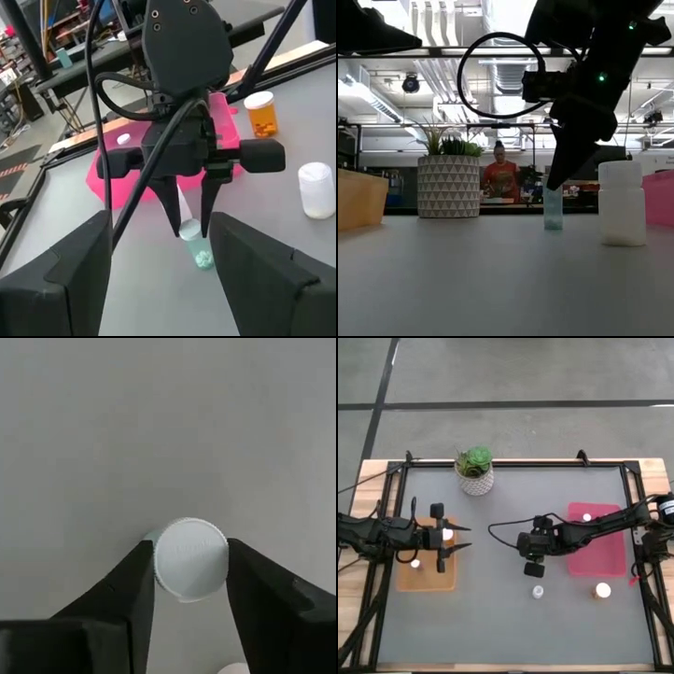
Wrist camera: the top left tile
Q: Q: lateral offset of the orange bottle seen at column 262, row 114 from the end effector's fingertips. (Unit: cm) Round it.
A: 19 centimeters to the right
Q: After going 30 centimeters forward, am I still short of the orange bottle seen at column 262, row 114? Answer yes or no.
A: Yes
